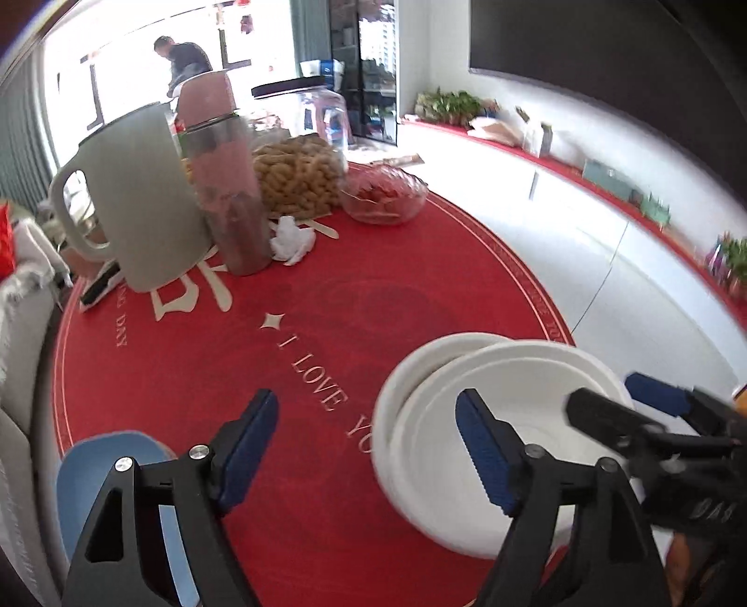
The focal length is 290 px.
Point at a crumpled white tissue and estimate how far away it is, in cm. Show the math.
Position in the image: (292, 238)
Endpoints: (279, 261), (298, 226)
Apparent size = sqrt((298 - 279)^2 + (261 - 226)^2) = 40 px
Actual size ≈ 4.6 cm
Distance from the camera = focal length * actual size / apparent size = 290 * 4.6 / 40 = 33.4 cm
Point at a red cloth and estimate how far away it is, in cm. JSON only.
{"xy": [327, 299], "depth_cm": 27.9}
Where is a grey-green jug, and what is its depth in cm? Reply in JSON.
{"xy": [140, 196], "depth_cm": 24.3}
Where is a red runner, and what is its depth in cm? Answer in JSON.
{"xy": [560, 164], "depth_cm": 111.4}
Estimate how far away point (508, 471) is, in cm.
6.6
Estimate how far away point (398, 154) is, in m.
1.807
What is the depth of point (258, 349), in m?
0.240
